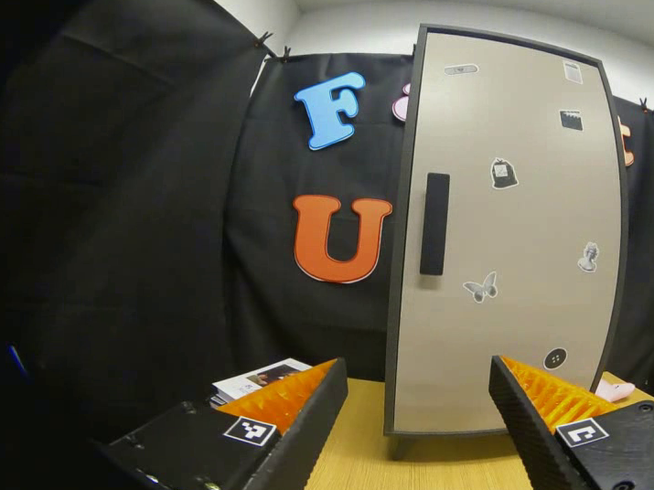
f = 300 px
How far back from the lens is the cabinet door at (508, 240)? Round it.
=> Somewhere near 33 cm.
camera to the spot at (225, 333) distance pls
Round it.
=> Looks like 89 cm.
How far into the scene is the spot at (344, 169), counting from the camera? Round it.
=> That's 91 cm.
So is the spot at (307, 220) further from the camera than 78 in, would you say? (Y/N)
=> N
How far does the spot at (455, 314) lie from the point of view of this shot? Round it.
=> Somewhere near 35 cm.
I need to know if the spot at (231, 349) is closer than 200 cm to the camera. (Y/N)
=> Y
